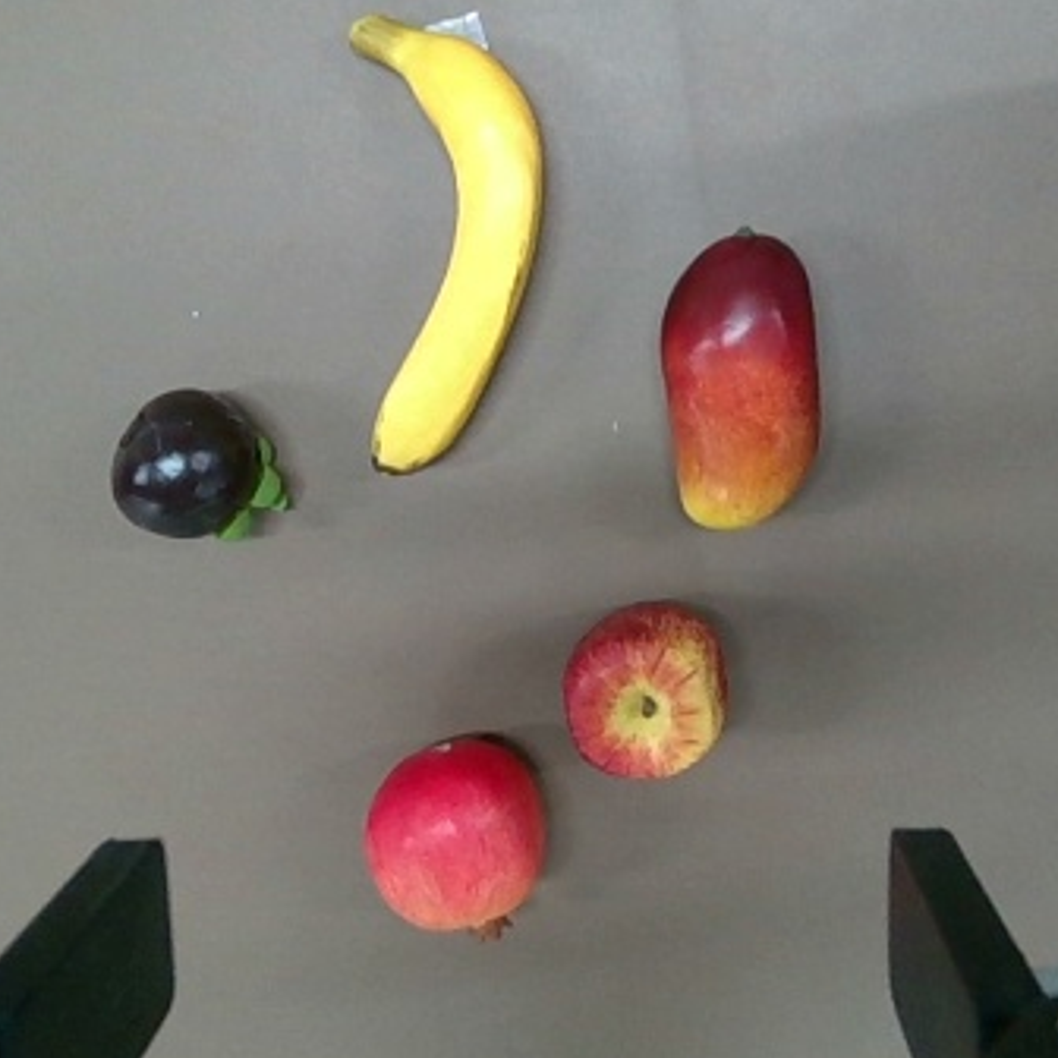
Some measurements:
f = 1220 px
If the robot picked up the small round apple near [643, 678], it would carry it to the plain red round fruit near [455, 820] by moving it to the left in the frame.
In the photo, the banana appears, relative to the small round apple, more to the left.
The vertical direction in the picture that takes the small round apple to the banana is up.
